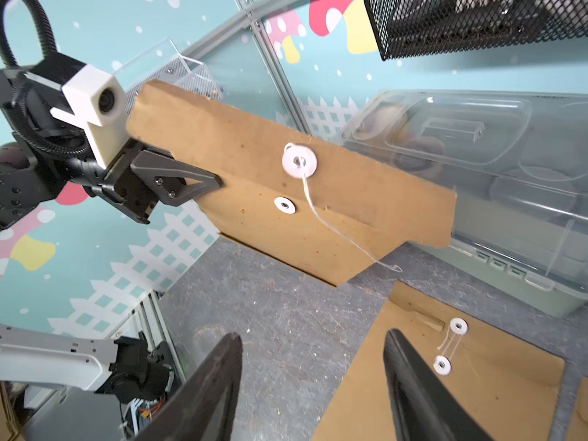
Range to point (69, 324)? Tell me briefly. Point (69, 324) is at a depth of 71.5 centimetres.
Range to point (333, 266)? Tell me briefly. Point (333, 266) is at a depth of 32.7 centimetres.
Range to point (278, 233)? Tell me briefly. Point (278, 233) is at a depth of 30.5 centimetres.
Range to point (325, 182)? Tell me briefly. Point (325, 182) is at a depth of 17.1 centimetres.
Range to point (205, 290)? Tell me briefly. Point (205, 290) is at a depth of 71.1 centimetres.
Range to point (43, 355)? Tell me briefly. Point (43, 355) is at a depth of 40.9 centimetres.
